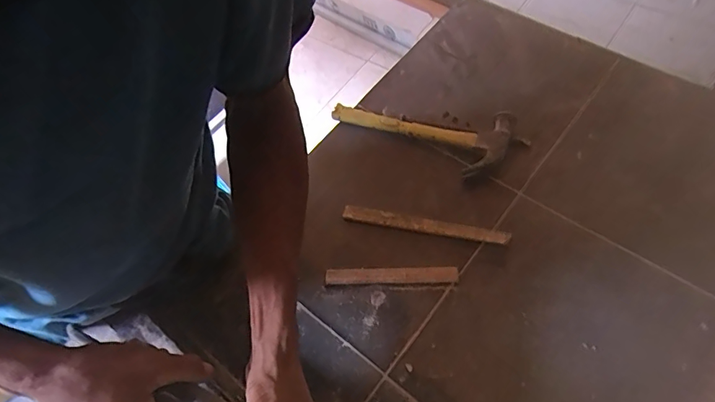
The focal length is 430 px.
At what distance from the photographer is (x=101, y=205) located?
0.257 m

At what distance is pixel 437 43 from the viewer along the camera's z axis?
30.06 inches

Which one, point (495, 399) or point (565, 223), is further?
point (565, 223)

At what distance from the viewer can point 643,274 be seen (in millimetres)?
486

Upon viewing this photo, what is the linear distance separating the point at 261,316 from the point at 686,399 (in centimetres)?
44.1

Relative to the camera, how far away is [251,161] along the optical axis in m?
0.420

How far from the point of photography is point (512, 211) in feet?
1.815

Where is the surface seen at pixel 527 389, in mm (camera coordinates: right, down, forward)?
(190, 210, 453)

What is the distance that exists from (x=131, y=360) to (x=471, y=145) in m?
0.482

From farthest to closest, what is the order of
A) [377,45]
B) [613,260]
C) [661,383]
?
[377,45], [613,260], [661,383]

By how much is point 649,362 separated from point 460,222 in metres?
0.266

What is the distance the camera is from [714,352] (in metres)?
0.429

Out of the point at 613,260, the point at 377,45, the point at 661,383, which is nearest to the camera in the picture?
the point at 661,383

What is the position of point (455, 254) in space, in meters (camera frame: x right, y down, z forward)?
(0.127, 0.069, 0.543)

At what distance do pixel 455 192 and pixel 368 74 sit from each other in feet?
4.915

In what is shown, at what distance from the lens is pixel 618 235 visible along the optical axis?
0.596 m

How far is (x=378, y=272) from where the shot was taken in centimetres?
55.3

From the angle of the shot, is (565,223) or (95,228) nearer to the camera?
(95,228)

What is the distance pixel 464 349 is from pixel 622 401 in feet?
0.563

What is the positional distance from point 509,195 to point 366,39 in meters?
1.685

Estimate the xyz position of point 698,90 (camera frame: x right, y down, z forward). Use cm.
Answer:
(60.9, -19.7, 73.0)

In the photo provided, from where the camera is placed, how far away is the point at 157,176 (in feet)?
0.892

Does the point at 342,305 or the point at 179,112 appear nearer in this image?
the point at 179,112
